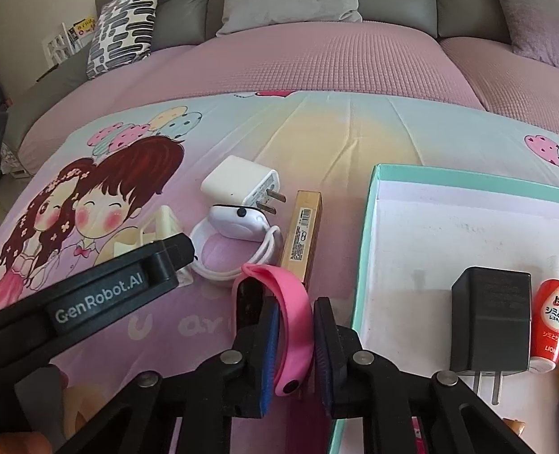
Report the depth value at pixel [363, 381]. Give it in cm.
6.9
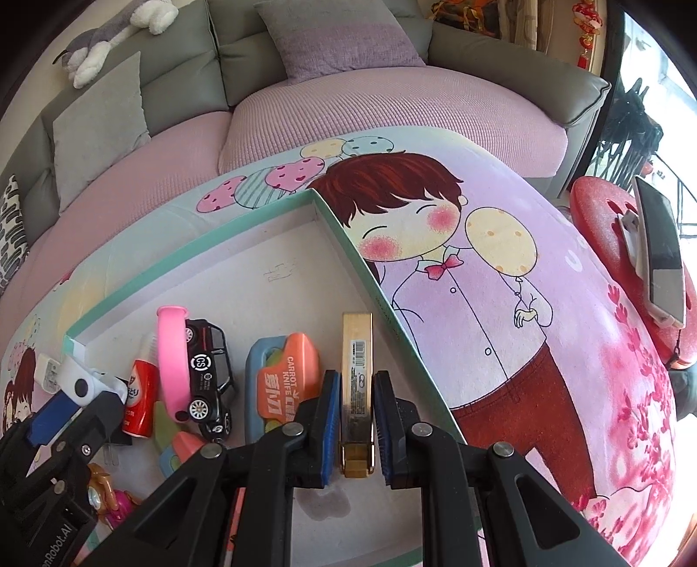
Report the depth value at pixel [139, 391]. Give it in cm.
12.9
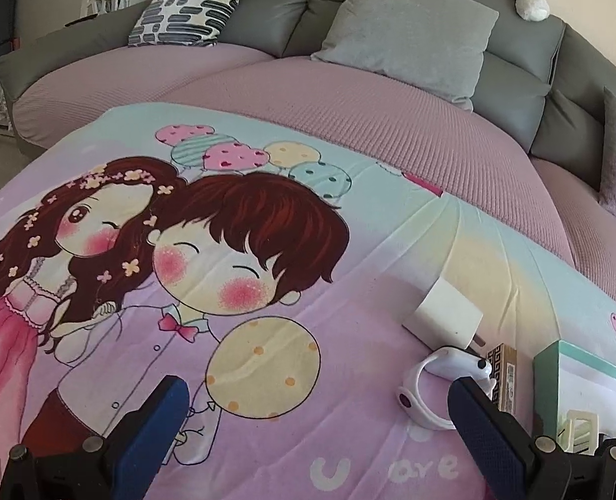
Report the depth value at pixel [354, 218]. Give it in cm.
25.2
